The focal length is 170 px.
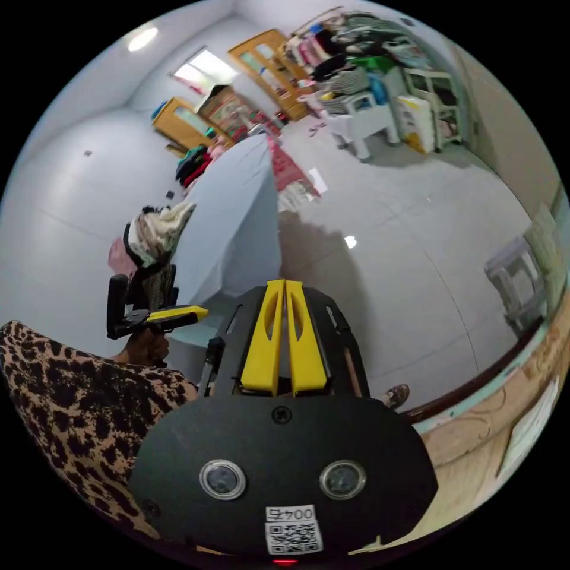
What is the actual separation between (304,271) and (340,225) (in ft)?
1.631

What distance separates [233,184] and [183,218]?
1.649 feet

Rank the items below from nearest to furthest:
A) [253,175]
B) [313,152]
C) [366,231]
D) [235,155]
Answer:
[253,175] < [235,155] < [366,231] < [313,152]

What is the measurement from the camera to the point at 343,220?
1.294m

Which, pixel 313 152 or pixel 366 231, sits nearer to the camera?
pixel 366 231

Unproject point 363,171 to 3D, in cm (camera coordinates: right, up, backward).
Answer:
(77.9, 116.6, -127.5)

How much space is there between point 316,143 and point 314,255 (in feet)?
5.882

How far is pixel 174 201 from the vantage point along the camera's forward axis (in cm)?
176.7

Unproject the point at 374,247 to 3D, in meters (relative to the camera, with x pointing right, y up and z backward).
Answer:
(0.673, 0.319, -1.103)

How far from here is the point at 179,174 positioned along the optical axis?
5.540 ft

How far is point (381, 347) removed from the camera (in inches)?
36.81

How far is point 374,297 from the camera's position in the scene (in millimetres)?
1034

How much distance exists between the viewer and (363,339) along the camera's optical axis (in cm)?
101.0

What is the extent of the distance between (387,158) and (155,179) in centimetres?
284.5

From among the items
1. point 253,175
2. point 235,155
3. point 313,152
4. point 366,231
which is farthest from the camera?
point 313,152

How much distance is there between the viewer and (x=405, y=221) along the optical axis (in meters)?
0.997

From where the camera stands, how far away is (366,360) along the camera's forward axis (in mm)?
961

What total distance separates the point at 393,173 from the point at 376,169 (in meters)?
0.175

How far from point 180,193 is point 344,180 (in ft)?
7.223

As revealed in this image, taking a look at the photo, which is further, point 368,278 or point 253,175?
point 368,278

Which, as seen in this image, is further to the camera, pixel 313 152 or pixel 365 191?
pixel 313 152

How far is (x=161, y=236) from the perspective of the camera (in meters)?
0.885

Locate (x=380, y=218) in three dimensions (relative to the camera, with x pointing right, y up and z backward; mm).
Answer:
(764, 564, -1114)
